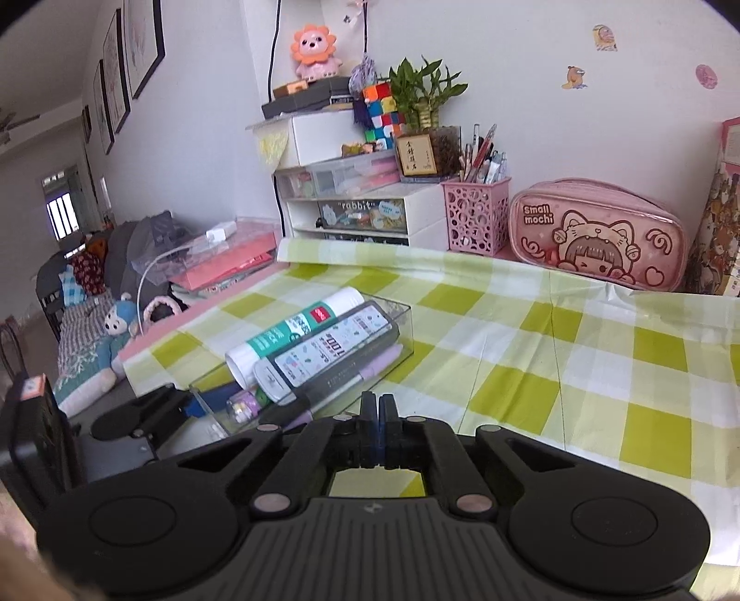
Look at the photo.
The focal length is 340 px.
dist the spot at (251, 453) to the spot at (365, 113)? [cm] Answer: 49.5 centimetres
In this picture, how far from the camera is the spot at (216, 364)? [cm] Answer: 30.9 centimetres
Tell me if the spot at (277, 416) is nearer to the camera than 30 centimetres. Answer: Yes
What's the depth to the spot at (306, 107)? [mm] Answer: 403 millimetres
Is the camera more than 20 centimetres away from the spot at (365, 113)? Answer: Yes
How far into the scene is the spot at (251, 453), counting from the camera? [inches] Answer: 2.9 inches
